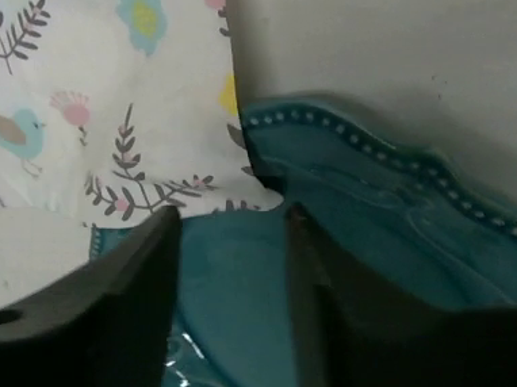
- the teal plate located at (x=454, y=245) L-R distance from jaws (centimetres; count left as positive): -6.4
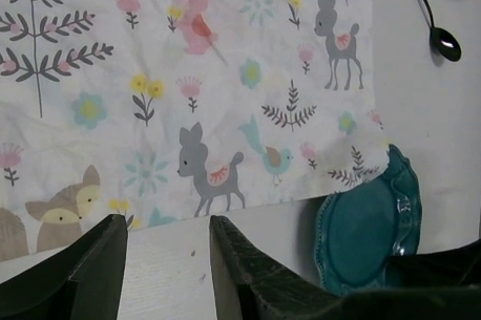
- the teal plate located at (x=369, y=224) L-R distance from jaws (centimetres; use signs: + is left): -23.4
